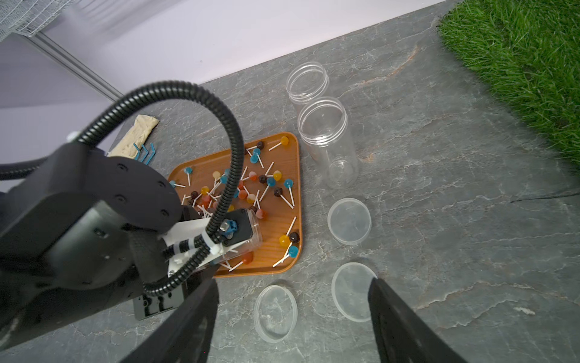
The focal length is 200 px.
Relative to the gripper, how far over to the left or right is the jar at pixel [252, 234]?
Answer:
Approximately 3.7 cm left.
Tell me whether the tray at pixel [282, 163] is left or right of the end effector.
Answer:
Going by the photo, left.
How far should I advance the hand so its fingertips are level with the tray at pixel [282, 163]?
Answer:
That'd be 26.7 cm.
Measured only along the gripper's pointing direction, how far away from the fingertips is the jar at pixel [252, 234]?
Answer:
I'd say 8.3 cm.
